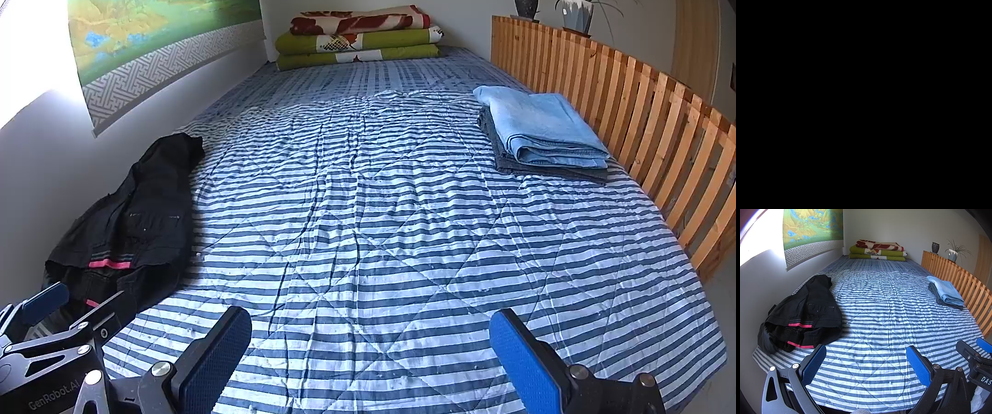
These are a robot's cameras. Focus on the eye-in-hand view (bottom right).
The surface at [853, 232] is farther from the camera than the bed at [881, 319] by 38.7 inches.
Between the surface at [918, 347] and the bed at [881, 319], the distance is 7.5 inches.
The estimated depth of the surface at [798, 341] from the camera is 11.9 inches.
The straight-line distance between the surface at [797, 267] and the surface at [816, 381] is 34.1 inches.
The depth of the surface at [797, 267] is 24.1 inches.
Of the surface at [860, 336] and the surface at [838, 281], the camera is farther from the surface at [838, 281].
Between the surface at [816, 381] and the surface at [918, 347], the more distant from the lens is the surface at [918, 347].
